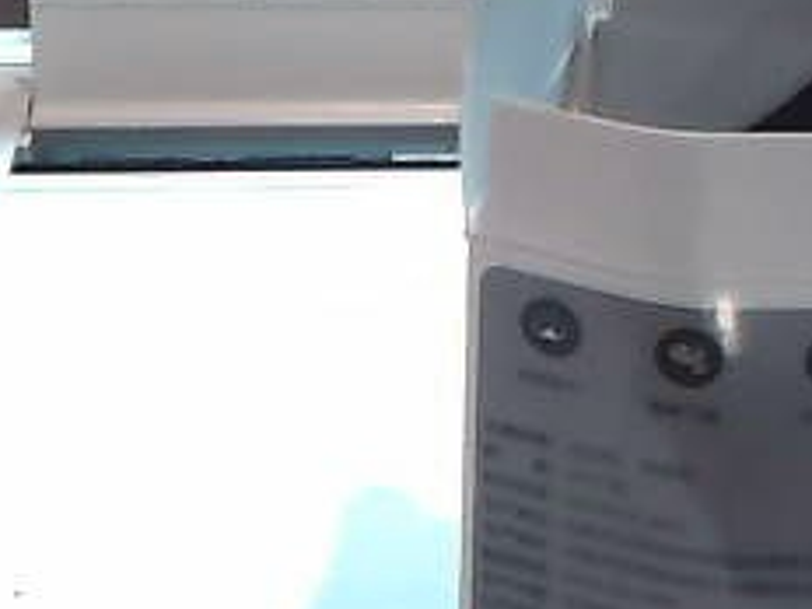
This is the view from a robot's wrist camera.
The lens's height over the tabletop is 11.1 inches.
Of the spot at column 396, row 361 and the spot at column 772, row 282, the spot at column 396, row 361 is lower.
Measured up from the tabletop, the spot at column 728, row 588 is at 4.2 inches.
